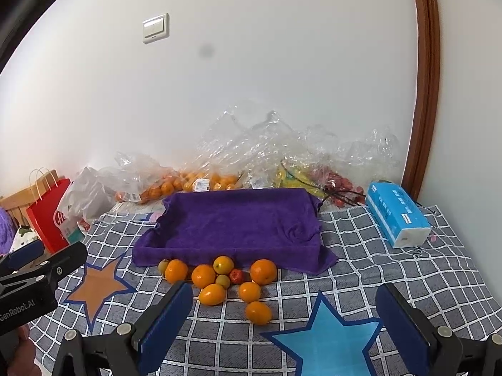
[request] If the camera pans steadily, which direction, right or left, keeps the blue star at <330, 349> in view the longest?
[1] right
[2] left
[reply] 1
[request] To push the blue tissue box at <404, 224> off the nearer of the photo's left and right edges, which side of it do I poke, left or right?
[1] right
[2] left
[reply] 2
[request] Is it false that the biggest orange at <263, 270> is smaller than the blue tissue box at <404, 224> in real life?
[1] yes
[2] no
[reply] 2
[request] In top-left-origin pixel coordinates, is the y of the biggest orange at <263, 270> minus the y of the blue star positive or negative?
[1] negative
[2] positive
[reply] 1
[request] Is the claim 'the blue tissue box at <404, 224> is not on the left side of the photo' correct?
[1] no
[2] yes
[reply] 2
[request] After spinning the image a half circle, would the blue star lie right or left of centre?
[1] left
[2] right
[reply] 1
